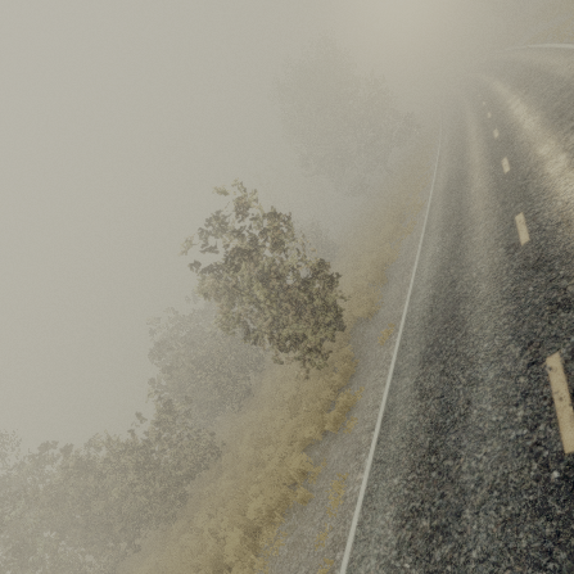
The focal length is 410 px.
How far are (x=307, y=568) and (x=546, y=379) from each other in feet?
16.4

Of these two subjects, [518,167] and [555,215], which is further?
[518,167]

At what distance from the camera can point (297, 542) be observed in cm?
744

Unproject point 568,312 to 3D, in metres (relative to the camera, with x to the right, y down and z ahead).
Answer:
(3.76, 0.35, 5.22)

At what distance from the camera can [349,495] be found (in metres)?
7.02

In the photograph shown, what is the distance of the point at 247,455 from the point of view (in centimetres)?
1345

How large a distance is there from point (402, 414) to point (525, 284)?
3048mm

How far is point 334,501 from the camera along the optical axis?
7.17 meters

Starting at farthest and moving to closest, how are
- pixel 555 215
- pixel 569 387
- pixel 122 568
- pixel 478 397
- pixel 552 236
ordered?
pixel 122 568 → pixel 555 215 → pixel 552 236 → pixel 478 397 → pixel 569 387

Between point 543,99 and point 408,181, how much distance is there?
1432 cm

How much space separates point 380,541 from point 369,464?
71.0 inches

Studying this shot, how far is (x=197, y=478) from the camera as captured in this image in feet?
58.7

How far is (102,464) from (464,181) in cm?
1763

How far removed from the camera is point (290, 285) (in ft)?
36.4

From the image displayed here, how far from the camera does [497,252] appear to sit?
8.42 m

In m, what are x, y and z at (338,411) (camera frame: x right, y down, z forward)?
(1.29, 3.10, 9.80)

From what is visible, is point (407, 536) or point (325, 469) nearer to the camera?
point (407, 536)

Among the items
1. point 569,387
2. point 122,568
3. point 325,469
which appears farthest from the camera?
point 122,568

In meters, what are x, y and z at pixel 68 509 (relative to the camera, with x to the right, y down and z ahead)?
(-8.50, 8.77, 15.94)

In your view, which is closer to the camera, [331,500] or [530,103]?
[331,500]

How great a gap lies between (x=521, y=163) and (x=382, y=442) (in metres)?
8.69

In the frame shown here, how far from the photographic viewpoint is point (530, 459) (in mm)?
4049

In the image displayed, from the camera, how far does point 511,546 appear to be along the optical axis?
353cm
